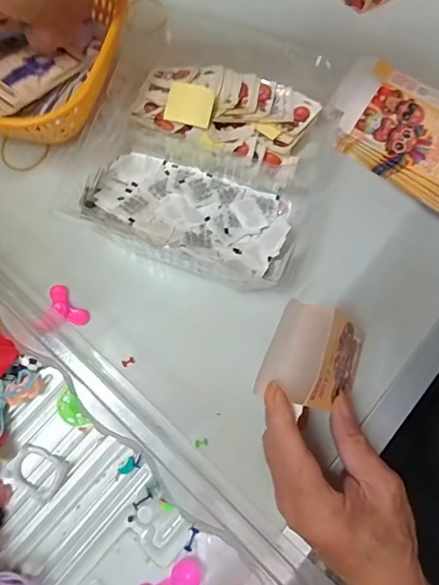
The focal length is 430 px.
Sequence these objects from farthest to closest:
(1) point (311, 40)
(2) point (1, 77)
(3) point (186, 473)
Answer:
(1) point (311, 40), (2) point (1, 77), (3) point (186, 473)

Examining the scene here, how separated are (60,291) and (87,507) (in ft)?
0.562

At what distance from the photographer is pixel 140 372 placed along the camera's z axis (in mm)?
352

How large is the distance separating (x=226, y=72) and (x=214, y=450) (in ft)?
1.085

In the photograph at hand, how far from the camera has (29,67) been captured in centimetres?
35.4

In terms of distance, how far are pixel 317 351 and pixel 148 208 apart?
0.593 ft

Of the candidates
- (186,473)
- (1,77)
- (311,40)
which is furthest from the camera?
(311,40)

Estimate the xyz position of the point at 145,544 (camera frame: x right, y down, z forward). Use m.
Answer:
(-0.056, 0.189, 0.329)

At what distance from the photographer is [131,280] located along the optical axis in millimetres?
375

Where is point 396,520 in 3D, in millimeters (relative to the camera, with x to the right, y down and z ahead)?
(111, 142, 275)

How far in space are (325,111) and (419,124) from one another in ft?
0.269

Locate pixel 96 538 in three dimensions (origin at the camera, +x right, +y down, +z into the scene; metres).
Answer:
(-0.093, 0.185, 0.329)

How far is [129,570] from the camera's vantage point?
327 millimetres

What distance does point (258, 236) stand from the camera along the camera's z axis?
362 millimetres

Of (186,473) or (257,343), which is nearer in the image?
(186,473)

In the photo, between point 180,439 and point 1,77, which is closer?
point 180,439

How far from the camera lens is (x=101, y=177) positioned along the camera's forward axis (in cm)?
36.5

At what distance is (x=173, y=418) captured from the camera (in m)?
0.345

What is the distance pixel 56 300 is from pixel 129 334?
0.217 ft

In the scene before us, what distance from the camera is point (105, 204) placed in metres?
0.352

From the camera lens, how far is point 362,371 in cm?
36.8

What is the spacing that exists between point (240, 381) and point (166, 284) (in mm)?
105

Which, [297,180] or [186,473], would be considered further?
[297,180]
